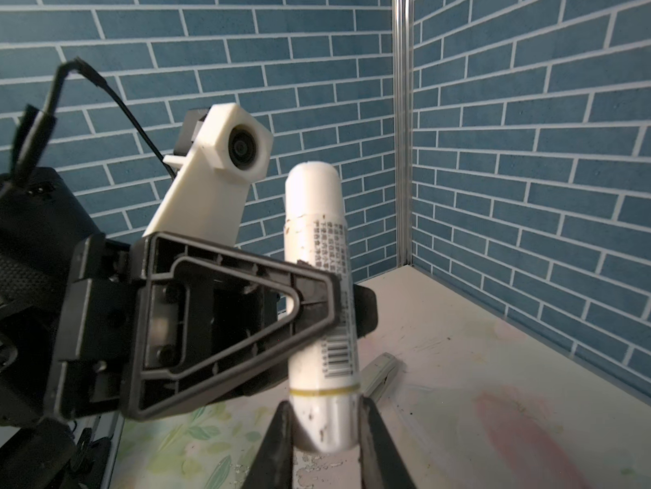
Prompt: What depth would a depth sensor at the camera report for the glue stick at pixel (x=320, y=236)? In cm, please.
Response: 9.8 centimeters

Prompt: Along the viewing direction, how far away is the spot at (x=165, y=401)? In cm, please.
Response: 9.1 centimeters

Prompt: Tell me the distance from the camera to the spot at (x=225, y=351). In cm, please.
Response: 9.1 centimeters

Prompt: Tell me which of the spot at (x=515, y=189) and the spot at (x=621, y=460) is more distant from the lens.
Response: the spot at (x=515, y=189)

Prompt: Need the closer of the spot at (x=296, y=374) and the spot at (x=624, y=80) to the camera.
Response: the spot at (x=296, y=374)

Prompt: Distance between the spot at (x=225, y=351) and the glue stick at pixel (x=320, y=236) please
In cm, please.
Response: 4.9 centimeters

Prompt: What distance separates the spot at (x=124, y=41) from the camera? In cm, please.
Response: 46.5 centimeters

